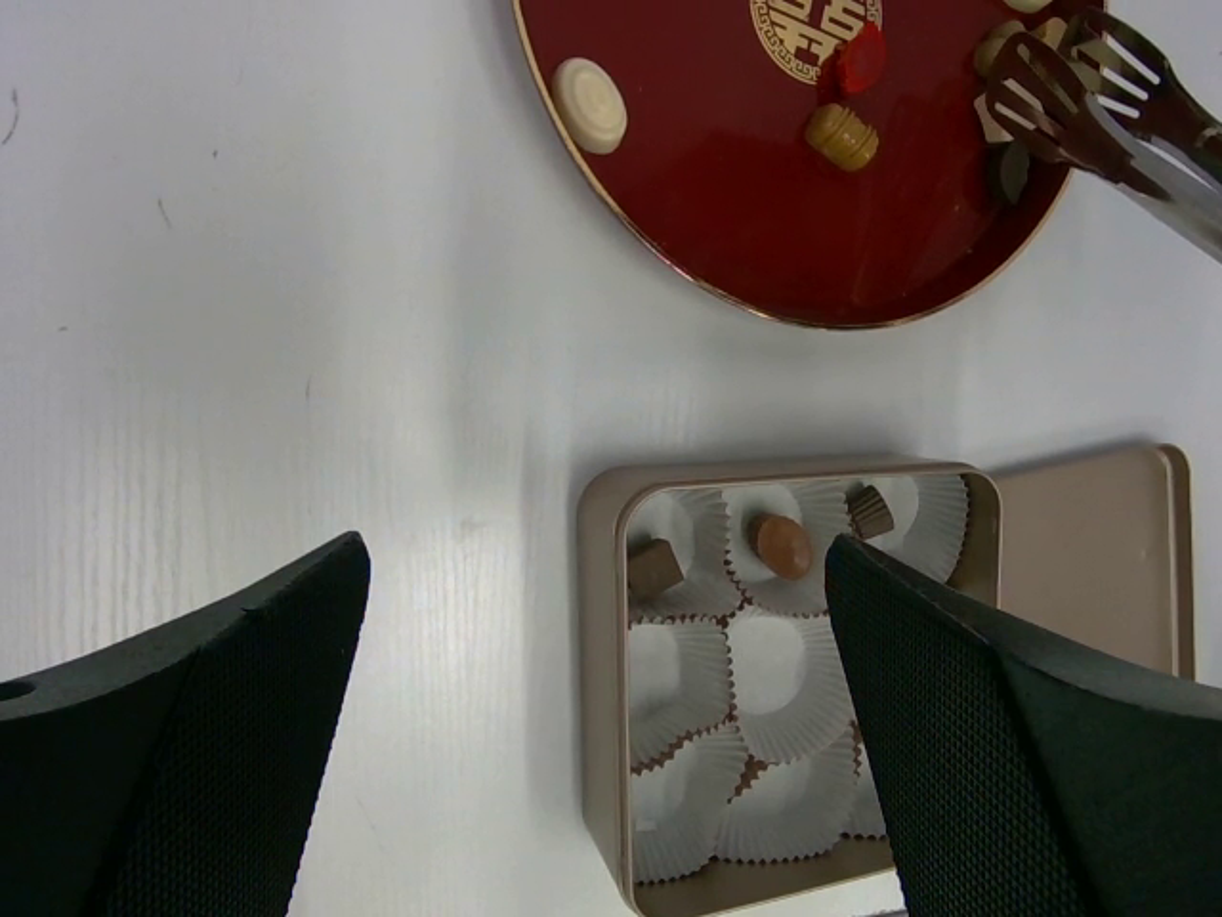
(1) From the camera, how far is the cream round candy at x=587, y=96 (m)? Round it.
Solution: Somewhere near 0.30 m.
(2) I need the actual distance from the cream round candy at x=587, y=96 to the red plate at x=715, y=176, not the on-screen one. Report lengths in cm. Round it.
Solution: ~7 cm
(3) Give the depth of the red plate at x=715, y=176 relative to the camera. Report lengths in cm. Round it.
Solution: Around 33 cm.
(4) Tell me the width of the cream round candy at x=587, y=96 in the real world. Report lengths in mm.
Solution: Close to 27 mm.
